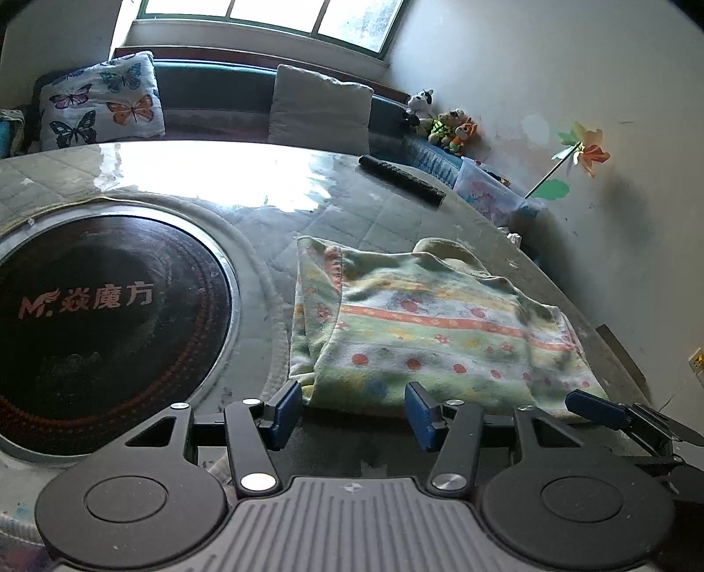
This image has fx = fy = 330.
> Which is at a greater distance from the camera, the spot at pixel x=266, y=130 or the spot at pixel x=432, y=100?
the spot at pixel x=432, y=100
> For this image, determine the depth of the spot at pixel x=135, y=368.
16 cm
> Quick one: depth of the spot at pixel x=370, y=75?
225 cm
